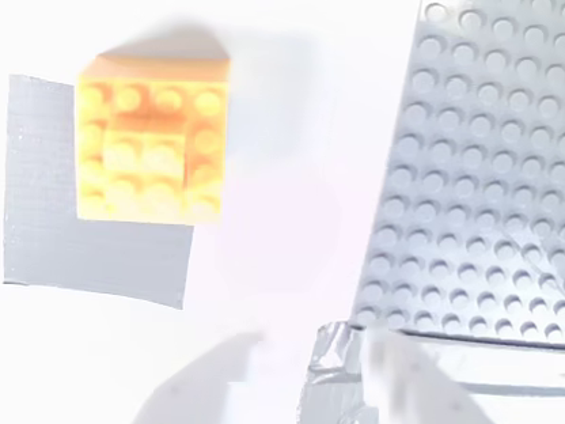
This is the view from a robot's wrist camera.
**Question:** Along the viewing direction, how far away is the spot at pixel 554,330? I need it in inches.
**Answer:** 7.8

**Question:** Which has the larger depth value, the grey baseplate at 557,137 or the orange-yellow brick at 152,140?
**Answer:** grey baseplate

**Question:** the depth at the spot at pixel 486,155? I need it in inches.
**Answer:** 7.0

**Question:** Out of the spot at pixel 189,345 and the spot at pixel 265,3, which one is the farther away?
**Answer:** spot at pixel 189,345

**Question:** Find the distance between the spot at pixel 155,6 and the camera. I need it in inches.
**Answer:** 6.4

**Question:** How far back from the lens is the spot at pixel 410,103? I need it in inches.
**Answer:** 6.7

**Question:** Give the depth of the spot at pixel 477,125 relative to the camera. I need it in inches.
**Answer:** 6.8

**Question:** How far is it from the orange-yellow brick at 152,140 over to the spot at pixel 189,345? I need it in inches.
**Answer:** 3.0

